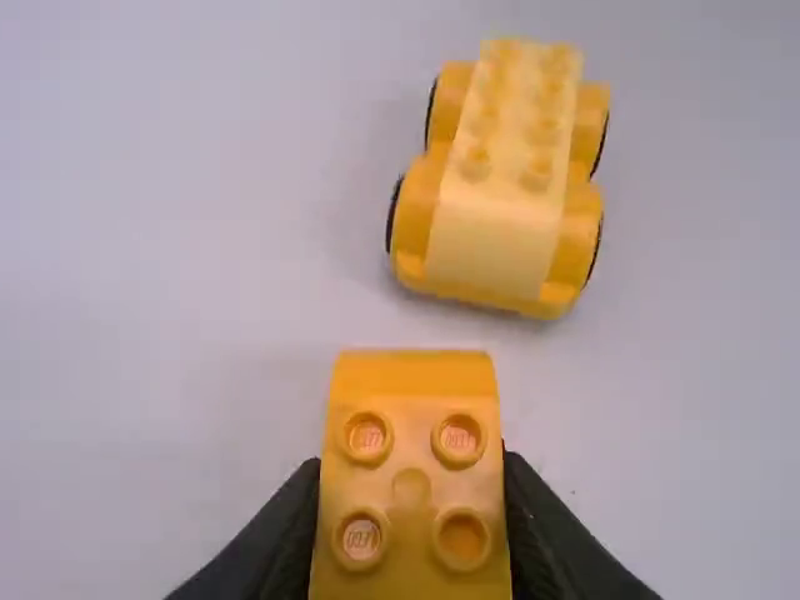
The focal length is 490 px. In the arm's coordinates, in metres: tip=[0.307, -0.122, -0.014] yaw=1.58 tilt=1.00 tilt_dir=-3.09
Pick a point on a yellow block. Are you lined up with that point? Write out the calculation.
Yellow block: pixel (413, 481)
Going straight down, the gripper lands at: (413, 481)
Offset right in the picture ≈ 0.001 m
Offset up in the picture ≈ -0.002 m
Picture right, in the arm's axes = (cos(yaw), sin(yaw)) = (cos(1.58), sin(1.58)) = (-0.009, 1.000)
Picture up, in the arm's axes = (-sin(yaw), cos(yaw)) = (-1.000, -0.009)
Move = offset right × picture right + offset up × picture up = 0.001 × (-0.009, 1.000) + (-0.002) × (-1.000, -0.009) = (0.002, 0.001) m
Goal = tip + move = (0.307, -0.122) + (0.002, 0.001) = (0.309, -0.121) m
Length of the move = √(0.002² + 0.001²) = 0.002 m
Lined up (within 0.02 m)? 0.002 < 0.02, so yes
